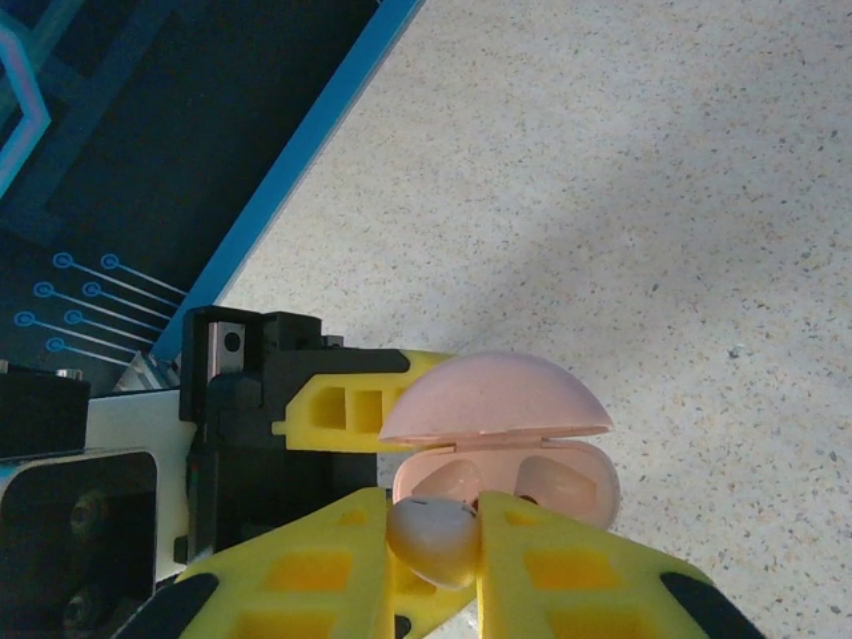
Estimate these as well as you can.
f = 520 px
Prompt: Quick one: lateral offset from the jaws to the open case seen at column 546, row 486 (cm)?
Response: 2.4 right

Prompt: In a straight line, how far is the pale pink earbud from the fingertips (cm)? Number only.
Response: 1.2

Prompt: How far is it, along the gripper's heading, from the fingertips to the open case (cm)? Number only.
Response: 1.7

